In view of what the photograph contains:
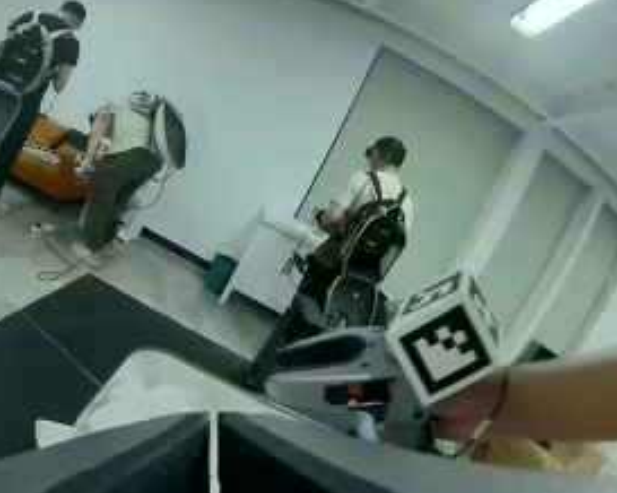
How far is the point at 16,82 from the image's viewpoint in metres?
1.38

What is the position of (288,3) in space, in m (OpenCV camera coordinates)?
(-0.070, -2.202, 2.761)

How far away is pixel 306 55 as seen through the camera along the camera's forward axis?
2.88 meters

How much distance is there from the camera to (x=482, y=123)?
10.464 feet

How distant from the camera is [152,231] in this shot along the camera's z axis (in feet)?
10.03

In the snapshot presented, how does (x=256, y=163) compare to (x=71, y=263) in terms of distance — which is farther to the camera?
(x=256, y=163)

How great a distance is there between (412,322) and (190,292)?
2478 mm

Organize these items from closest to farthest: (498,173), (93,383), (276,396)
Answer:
1. (276,396)
2. (93,383)
3. (498,173)

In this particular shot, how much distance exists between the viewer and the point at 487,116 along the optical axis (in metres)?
3.18

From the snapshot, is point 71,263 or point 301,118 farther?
point 301,118

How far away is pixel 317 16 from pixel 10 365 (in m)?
3.39

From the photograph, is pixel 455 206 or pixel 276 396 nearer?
pixel 276 396

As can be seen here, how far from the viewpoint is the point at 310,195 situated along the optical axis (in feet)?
10.44

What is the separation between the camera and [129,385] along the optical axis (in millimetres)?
427

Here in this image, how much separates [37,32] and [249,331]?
2.47 metres

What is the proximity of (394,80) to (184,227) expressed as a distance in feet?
7.84

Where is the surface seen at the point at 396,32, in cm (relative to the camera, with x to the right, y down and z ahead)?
(89.3, -191.7, 292.1)

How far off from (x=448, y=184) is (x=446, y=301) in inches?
130.74

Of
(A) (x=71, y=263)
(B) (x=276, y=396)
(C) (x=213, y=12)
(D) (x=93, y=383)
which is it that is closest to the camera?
(B) (x=276, y=396)

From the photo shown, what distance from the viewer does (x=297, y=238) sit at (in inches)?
105.56

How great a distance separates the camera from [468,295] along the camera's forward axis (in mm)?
246

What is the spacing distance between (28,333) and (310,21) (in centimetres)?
329.7

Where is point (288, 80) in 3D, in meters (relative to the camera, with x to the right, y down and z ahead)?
(-0.127, -1.483, 2.912)
